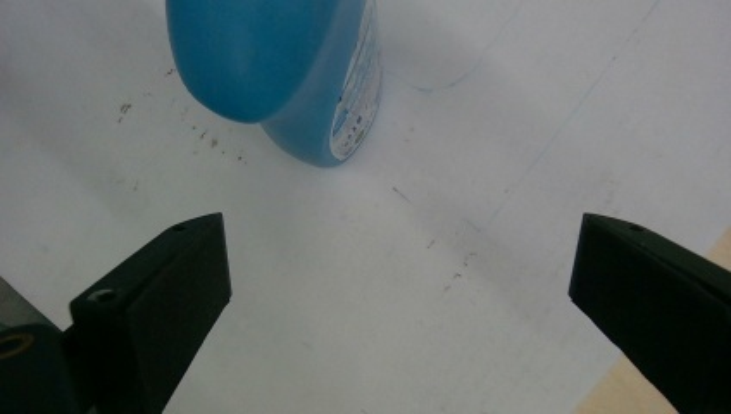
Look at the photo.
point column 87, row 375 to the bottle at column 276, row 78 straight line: 8.6 cm
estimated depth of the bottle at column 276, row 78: 11.2 cm
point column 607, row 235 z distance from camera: 8.3 cm
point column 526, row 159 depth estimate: 25.2 cm
